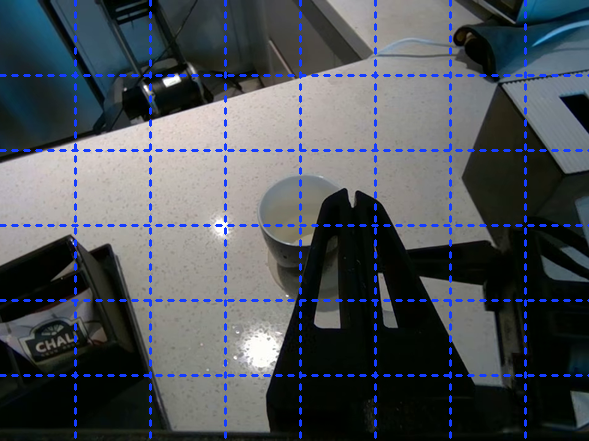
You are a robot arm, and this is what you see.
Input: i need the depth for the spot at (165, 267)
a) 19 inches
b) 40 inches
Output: a
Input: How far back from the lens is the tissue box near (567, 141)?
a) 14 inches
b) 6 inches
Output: a
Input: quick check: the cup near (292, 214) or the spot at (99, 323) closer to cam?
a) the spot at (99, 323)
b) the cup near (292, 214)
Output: a
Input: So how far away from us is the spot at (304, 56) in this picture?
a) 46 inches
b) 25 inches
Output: a
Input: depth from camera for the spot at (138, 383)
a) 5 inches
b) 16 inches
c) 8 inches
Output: b
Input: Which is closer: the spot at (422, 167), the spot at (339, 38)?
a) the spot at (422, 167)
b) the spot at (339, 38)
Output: a
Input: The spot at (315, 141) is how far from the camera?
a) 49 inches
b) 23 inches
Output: b
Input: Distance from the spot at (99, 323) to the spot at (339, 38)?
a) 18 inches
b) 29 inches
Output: b
